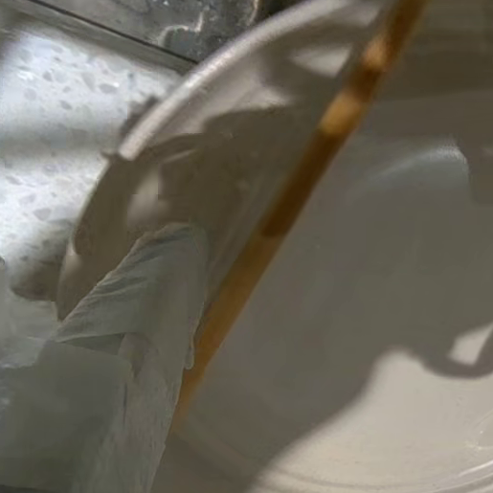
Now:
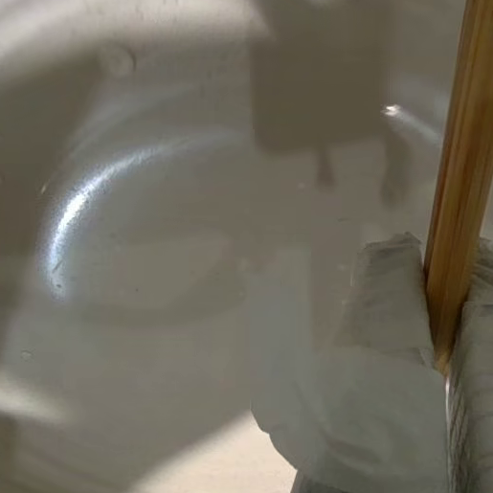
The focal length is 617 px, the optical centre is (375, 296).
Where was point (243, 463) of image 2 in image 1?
[379, 457]
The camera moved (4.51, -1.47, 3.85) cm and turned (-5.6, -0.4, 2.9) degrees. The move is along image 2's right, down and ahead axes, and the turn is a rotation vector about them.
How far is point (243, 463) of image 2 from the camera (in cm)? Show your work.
Match in image 1: (379, 457)
Lens distortion: small
Corrected for the turn = (379, 457) rotated by (5.6, 0.4, -2.9) degrees = (390, 394)
Parallax in x = 390 - 243 = 147 px
Pixels from centre = 390 - 375 = 15 px
Depth = (focal length × move right - pixels from centre × move ahead) / parallax = (617 × 4.51 - 15 × 3.85) / 147 = (2782.67 - 57.75) / 147 = 2724.92 / 147 = 18.5 cm
